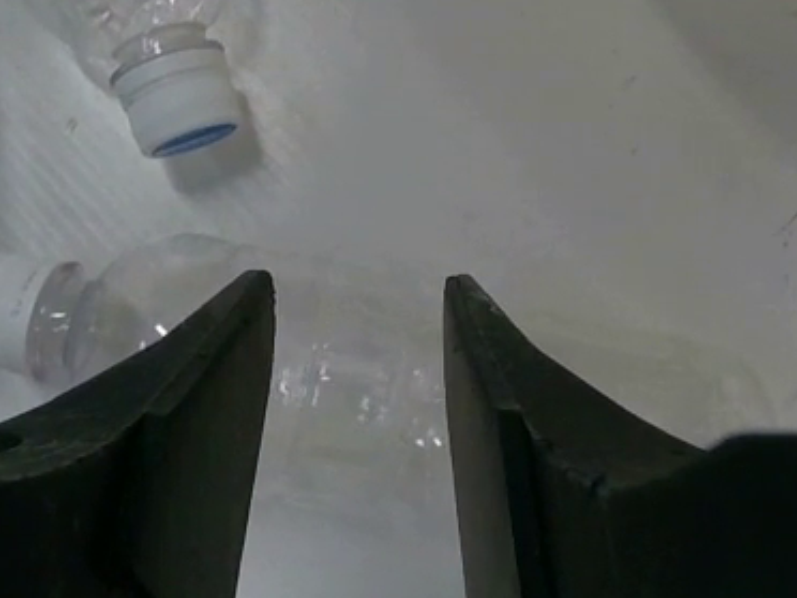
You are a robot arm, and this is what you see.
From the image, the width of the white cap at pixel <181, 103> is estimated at 2.8 centimetres.
